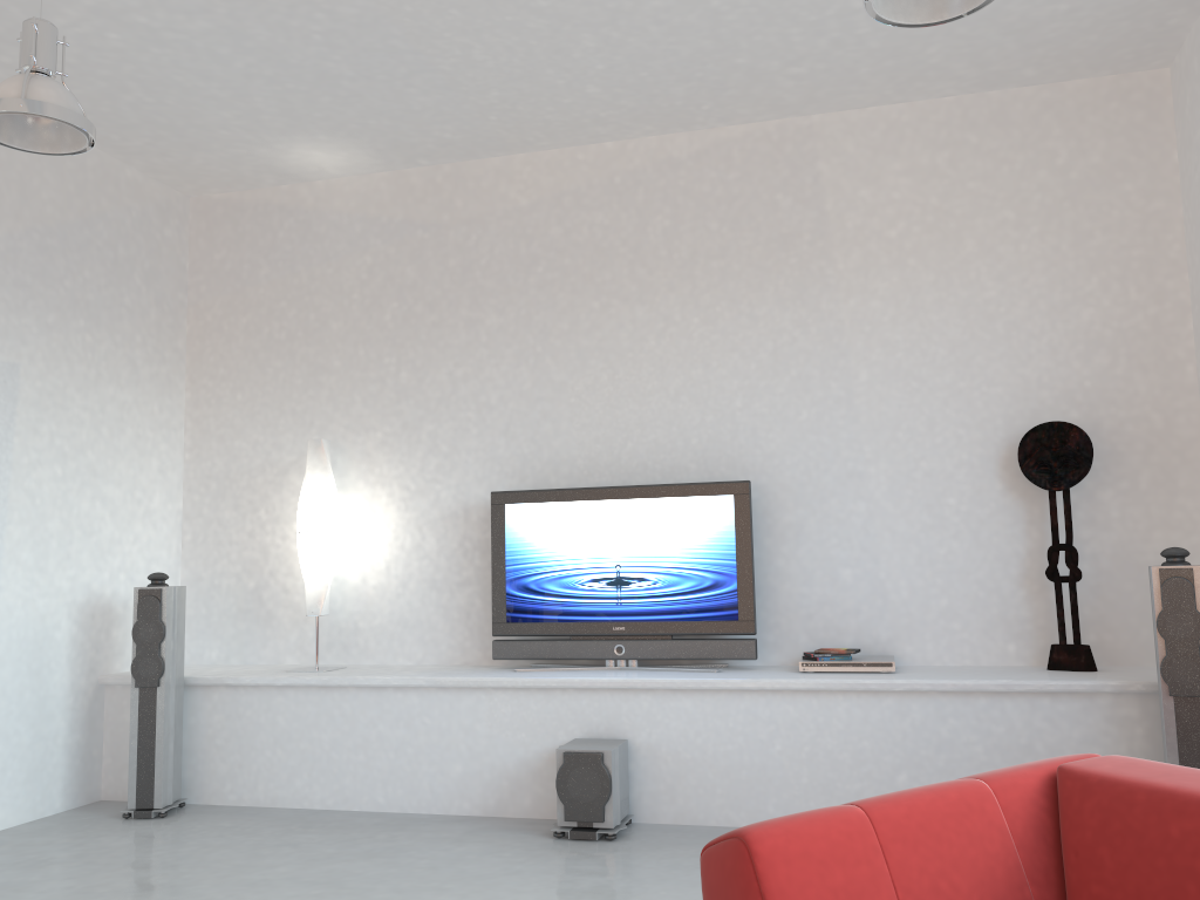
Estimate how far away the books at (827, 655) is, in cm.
493.7
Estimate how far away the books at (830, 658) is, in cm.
493.2
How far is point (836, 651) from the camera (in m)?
4.912
